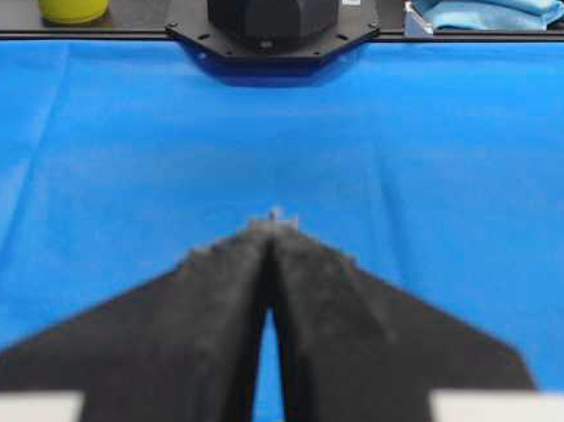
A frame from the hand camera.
Could you estimate how far pixel x=482, y=264 is from the camera in millimetres? Roughly is fine. Just the number.
570
In this image, which is closer: pixel x=333, y=13 or pixel x=84, y=193?
pixel x=84, y=193
How much further from the lens than pixel x=17, y=188 is pixel x=134, y=79 in millimetres? Roughly is fine. Just the number.
140
Tell me which of pixel x=117, y=231 and pixel x=293, y=33 sits nearer to the lens.
pixel x=117, y=231
Estimate how far pixel x=84, y=193 lies from pixel x=117, y=231 in the physical scene. Report lengths in millimetres. Roughly is fine. Just the number.
55
